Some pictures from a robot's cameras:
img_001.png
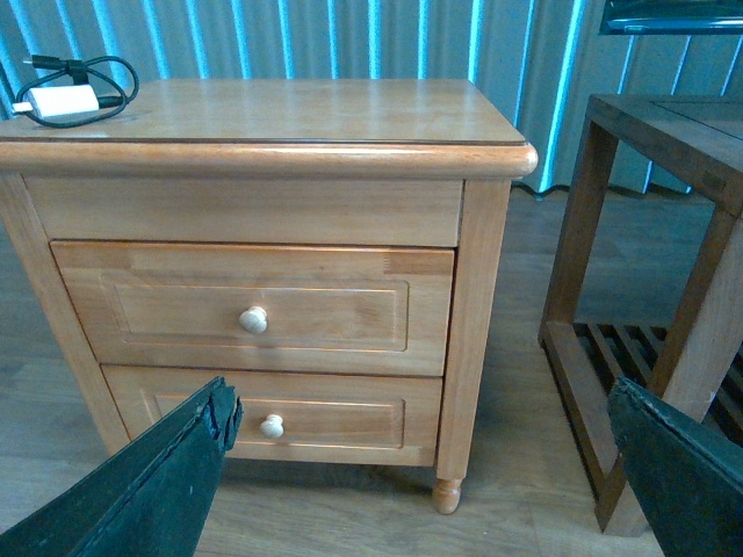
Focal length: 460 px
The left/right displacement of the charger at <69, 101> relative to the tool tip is 26.7 centimeters to the left.
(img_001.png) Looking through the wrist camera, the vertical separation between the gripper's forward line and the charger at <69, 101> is 0.9 centimeters up.
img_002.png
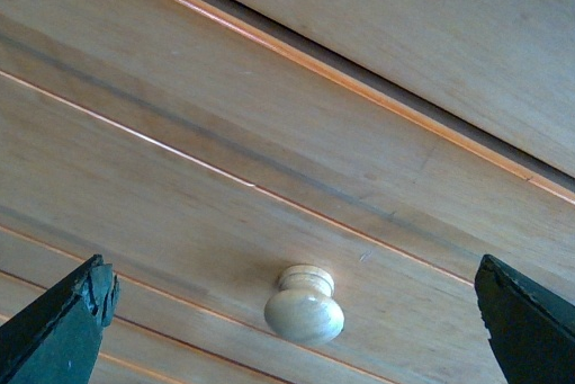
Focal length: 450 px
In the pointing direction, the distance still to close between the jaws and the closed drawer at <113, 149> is 4.1 centimeters.
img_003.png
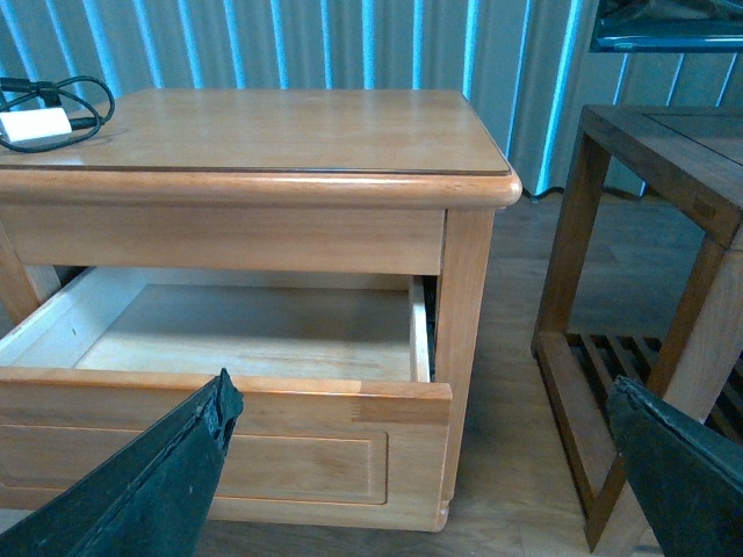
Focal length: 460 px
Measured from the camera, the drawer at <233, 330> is 50.2 centimeters away.
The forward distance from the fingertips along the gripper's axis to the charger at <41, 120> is 31.9 centimeters.
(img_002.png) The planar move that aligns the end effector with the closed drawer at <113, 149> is 4.7 centimeters to the left and 0.8 centimeters up.
